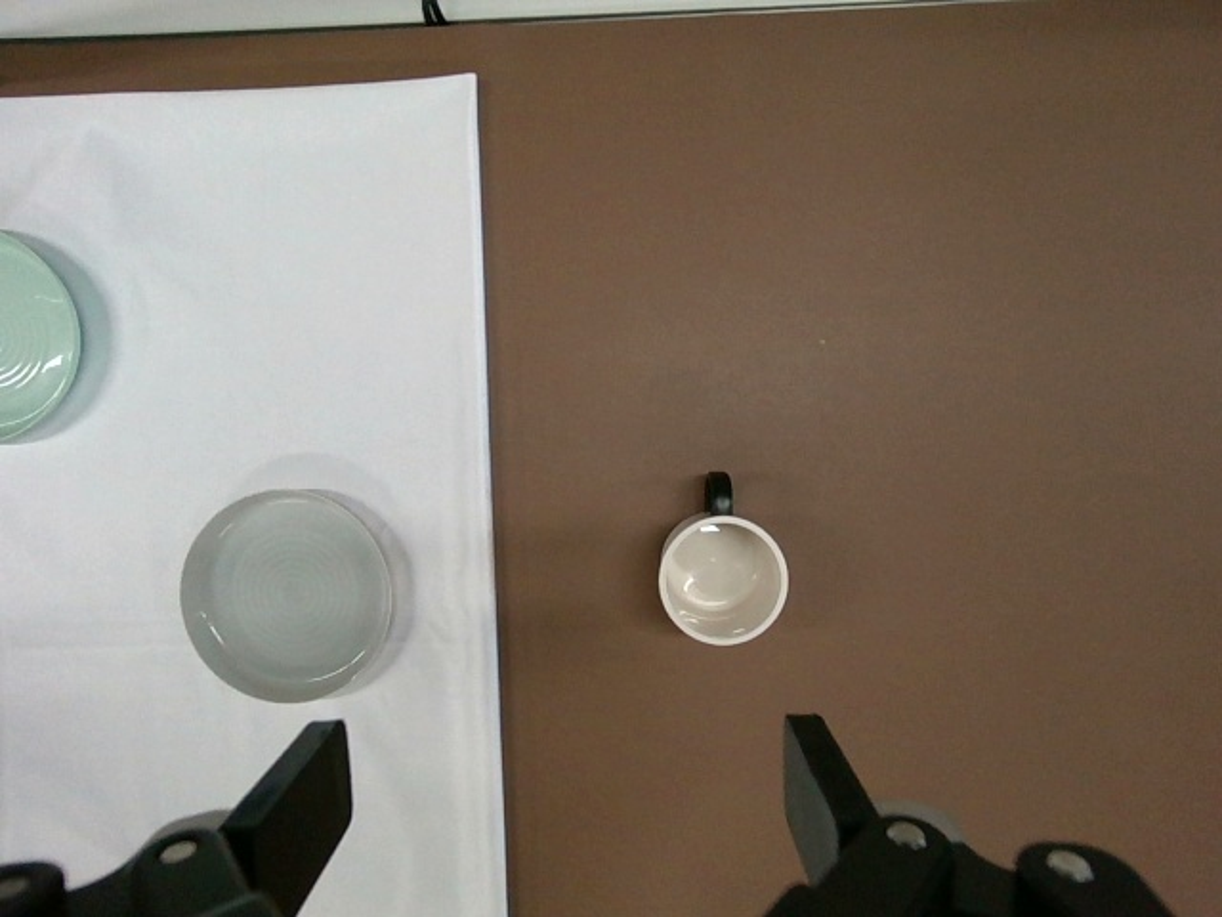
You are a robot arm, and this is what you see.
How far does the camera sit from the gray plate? 0.64 meters
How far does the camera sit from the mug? 0.62 meters
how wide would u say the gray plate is 0.19 meters
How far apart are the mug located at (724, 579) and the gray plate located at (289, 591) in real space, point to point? 0.38 meters
